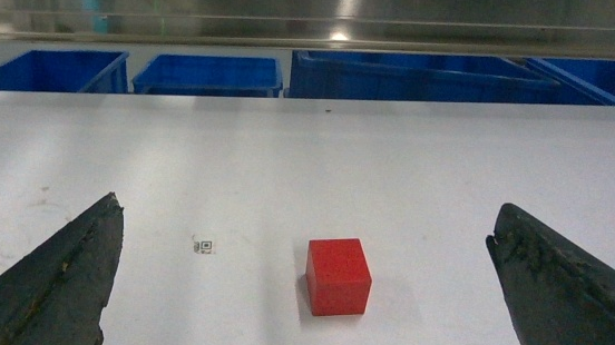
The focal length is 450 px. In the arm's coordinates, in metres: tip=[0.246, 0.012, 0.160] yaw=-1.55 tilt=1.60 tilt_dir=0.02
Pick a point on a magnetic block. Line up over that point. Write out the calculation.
Magnetic block: pixel (337, 276)
Going straight down, the gripper lands: below the image
Offset right in the image ≈ 0.037 m
Offset up in the image ≈ 0.122 m
Image right, in the arm's axes = (cos(yaw), sin(yaw)) = (cos(-1.55), sin(-1.55)) = (0.021, -1.000)
Image up, in the arm's axes = (-sin(yaw), cos(yaw)) = (1.000, 0.021)
Move = offset right × image right + offset up × image up = 0.037 × (0.021, -1.000) + 0.122 × (1.000, 0.021) = (0.123, -0.034) m
Goal = tip + move = (0.246, 0.012) + (0.123, -0.034) = (0.369, -0.022) m
Distance to move = √(0.123² + (-0.034)²) = 0.128 m
Already lined up (within 0.02 m)? 0.128 ≥ 0.02, so no
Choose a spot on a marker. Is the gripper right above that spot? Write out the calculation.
Marker: pixel (202, 247)
Going straight down, the gripper lands: below the image
Offset right in the image ≈ -0.058 m
Offset up in the image ≈ 0.176 m
Image right, in the arm's axes = (cos(yaw), sin(yaw)) = (cos(-1.55), sin(-1.55)) = (0.021, -1.000)
Image up, in the arm's axes = (-sin(yaw), cos(yaw)) = (1.000, 0.021)
Move = offset right × image right + offset up × image up = -0.058 × (0.021, -1.000) + 0.176 × (1.000, 0.021) = (0.175, 0.062) m
Goal = tip + move = (0.246, 0.012) + (0.175, 0.062) = (0.421, 0.074) m
Distance to move = √(0.175² + 0.062²) = 0.186 m
Lined up (within 0.02 m)? 0.186 ≥ 0.02, so no
